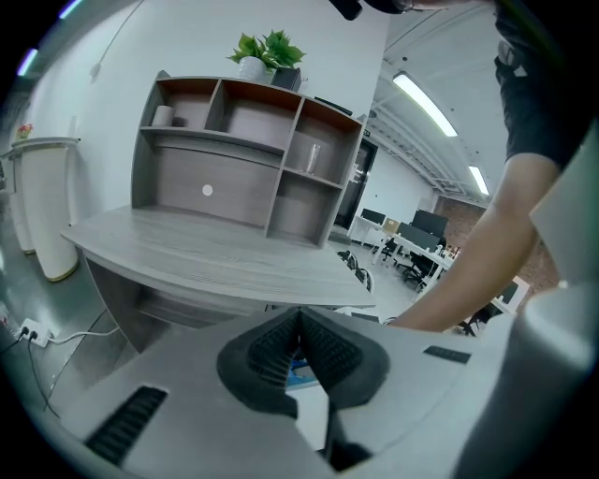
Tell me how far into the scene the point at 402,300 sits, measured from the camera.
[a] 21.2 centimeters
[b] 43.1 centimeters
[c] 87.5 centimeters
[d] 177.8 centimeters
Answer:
[d] 177.8 centimeters
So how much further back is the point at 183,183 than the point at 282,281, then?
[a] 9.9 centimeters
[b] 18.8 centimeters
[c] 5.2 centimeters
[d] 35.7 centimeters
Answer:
[b] 18.8 centimeters
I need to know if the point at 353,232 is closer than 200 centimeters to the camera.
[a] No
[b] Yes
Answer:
[a] No
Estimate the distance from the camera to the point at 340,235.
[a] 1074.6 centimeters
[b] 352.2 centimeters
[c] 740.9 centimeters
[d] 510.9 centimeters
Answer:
[b] 352.2 centimeters
